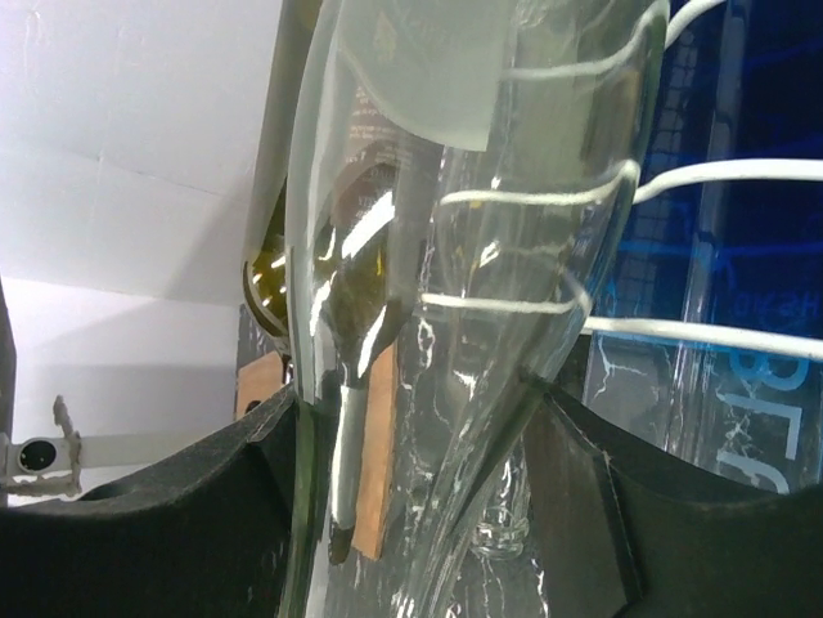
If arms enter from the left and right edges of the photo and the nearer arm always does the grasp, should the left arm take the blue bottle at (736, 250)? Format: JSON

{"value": "no"}

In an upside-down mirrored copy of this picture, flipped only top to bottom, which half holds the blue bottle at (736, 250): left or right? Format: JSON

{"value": "right"}

